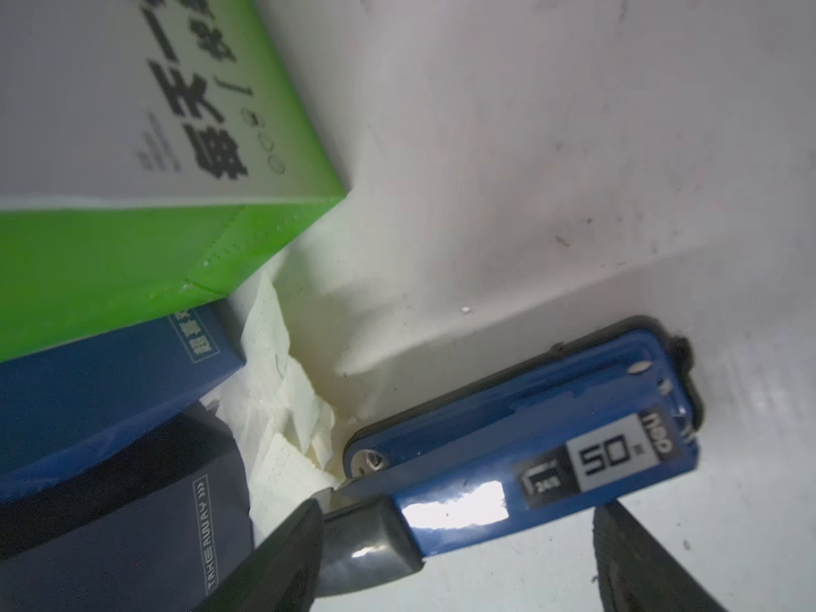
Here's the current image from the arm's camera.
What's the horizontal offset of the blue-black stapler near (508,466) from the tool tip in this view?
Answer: right 1.6 cm
